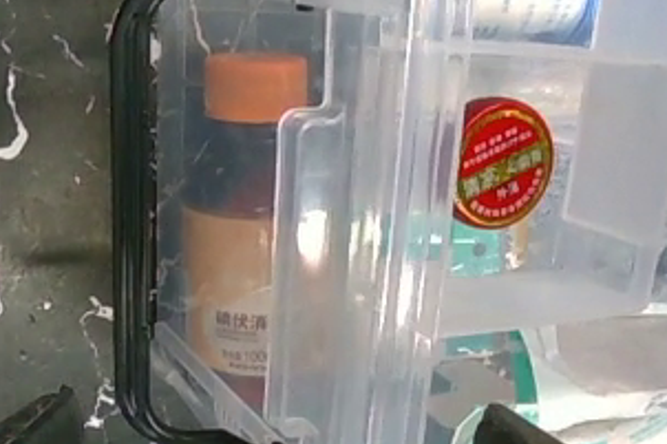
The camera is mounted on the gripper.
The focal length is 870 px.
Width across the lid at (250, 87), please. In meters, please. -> 0.018 m
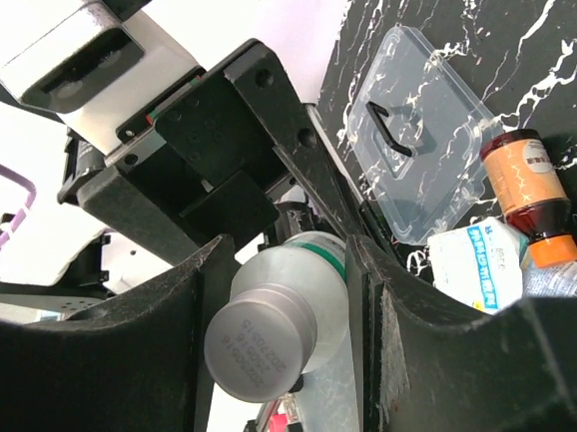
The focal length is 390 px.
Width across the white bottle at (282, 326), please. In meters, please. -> 0.041 m
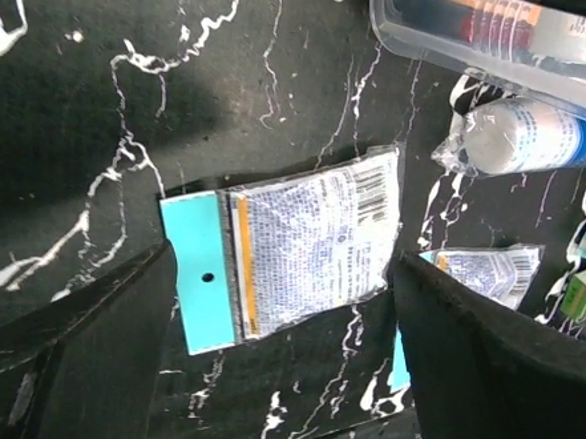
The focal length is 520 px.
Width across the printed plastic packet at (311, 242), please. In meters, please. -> 0.075 m
